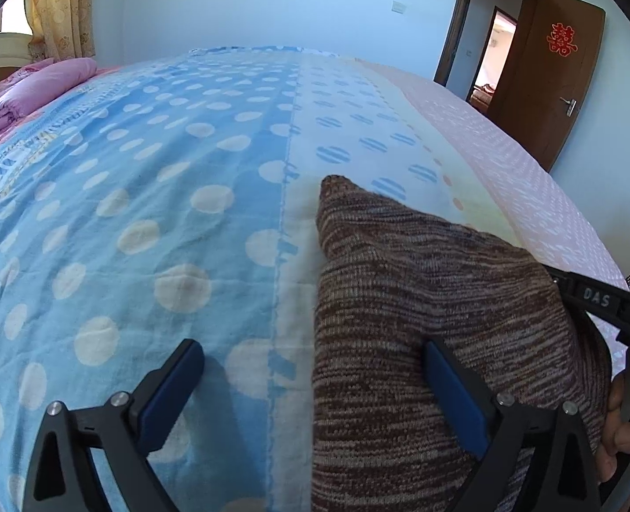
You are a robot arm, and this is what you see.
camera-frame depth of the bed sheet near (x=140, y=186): 6.8 in
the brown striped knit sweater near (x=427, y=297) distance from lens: 4.4 in
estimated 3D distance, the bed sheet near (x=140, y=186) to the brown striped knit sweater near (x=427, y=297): 8.3 in
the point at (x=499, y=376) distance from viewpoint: 3.8 in
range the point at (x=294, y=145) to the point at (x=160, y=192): 4.8 in
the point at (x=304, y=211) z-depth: 6.8 in
